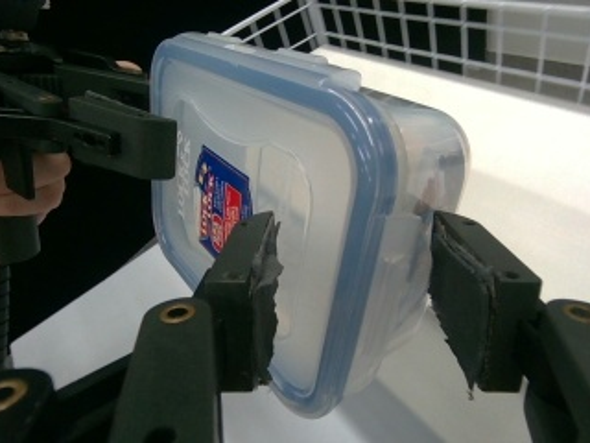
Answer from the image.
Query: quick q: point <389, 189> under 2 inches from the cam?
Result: nope
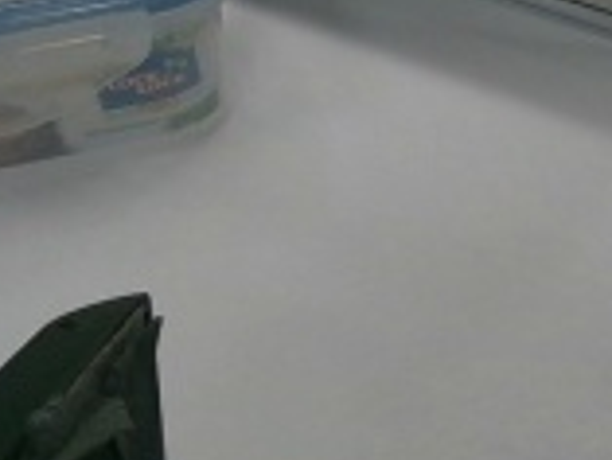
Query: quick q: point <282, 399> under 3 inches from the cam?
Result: nope
